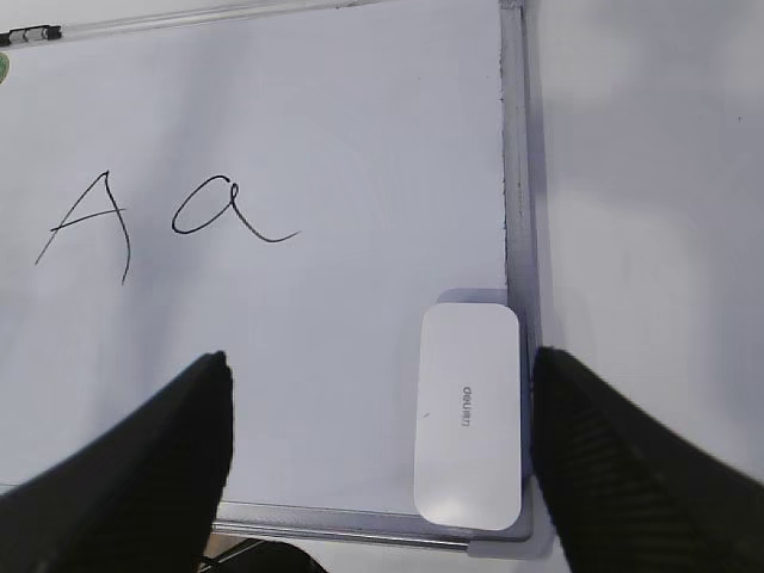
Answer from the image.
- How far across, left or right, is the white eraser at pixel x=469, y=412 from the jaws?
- right by 2.2 inches
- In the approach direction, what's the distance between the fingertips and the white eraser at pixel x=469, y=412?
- 6.9 inches
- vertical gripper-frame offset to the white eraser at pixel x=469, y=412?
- down by 5.8 inches
